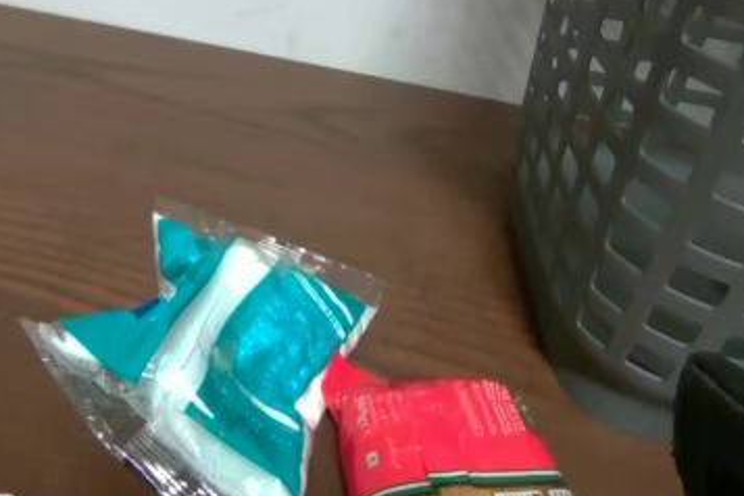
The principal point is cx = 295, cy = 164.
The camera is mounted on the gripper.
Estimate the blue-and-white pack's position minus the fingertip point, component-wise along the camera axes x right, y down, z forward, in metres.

(-0.036, 0.036, 0.132)

